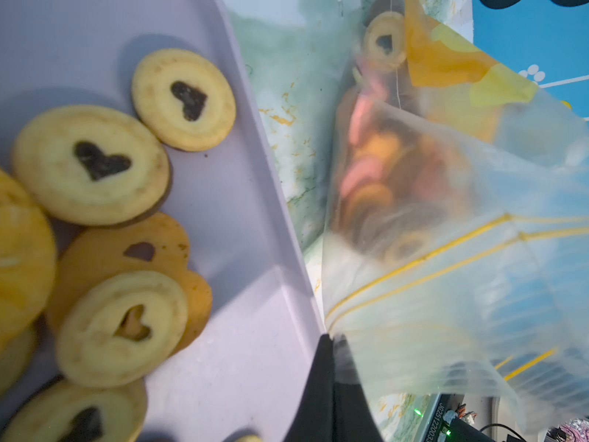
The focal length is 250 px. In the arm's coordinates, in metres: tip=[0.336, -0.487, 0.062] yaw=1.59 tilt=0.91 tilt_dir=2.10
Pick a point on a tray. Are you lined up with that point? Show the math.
Tray: at (49, 54)
Spot straight below the gripper: (267, 313)
Offset right in the picture ≈ -0.066 m
Offset up in the picture ≈ 0.091 m
Picture right, in the arm's axes = (cos(yaw), sin(yaw)) = (cos(1.59), sin(1.59)) = (-0.019, 1.000)
Picture up, in the arm's axes = (-sin(yaw), cos(yaw)) = (-1.000, -0.019)
Move = offset right * picture right + offset up * picture up = -0.066 * (-0.019, 1.000) + 0.091 * (-1.000, -0.019) = (-0.090, -0.068) m
Goal = tip + move = (0.336, -0.487) + (-0.090, -0.068) = (0.246, -0.555) m
Length of the move = sqrt((-0.090)^2 + (-0.068)^2) = 0.113 m
Lined up (within 0.02 m)? 0.113 >= 0.02, so no
